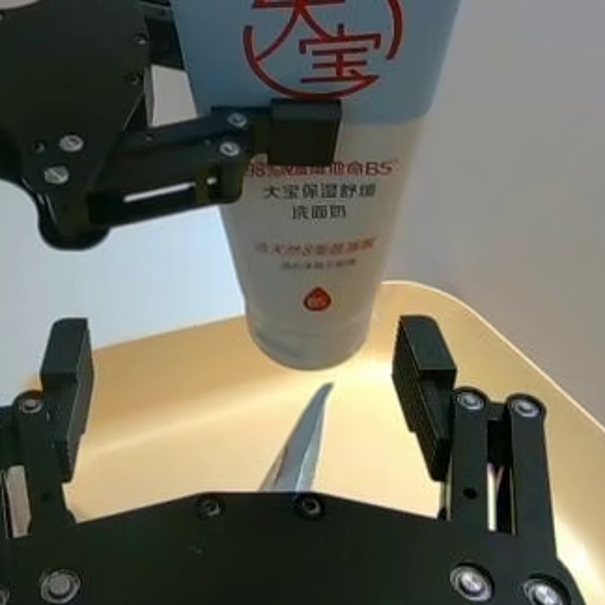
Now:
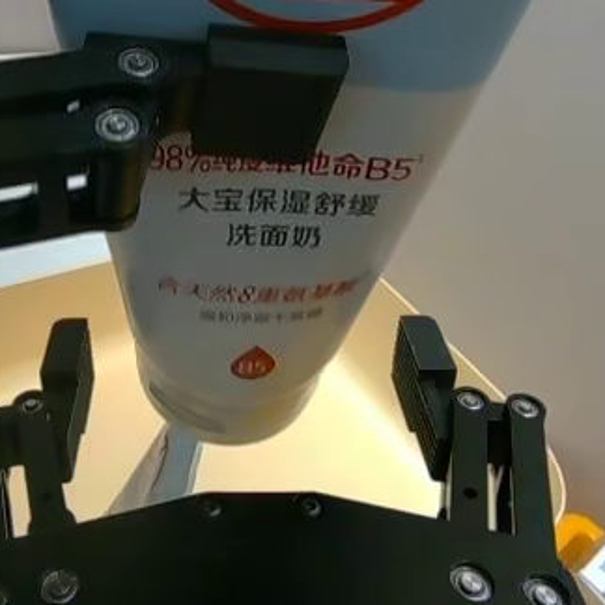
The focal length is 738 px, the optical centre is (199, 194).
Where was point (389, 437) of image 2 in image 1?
hidden
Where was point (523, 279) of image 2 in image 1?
out of view
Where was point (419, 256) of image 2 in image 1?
[533, 312]
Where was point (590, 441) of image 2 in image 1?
out of view
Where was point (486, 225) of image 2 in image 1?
[594, 280]
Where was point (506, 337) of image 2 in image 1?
out of view
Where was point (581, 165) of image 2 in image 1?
out of view
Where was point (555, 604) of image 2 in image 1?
on the gripper
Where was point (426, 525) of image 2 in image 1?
on the gripper
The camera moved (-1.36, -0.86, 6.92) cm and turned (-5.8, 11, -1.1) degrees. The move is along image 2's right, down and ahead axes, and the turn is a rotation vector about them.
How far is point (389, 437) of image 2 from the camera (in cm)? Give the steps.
Same point in image 1: hidden, so can't triangulate
Depth by eye ≈ 48.5 cm
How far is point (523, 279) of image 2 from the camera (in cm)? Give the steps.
Same point in image 1: out of view, so can't triangulate
Depth by eye ≈ 41.7 cm
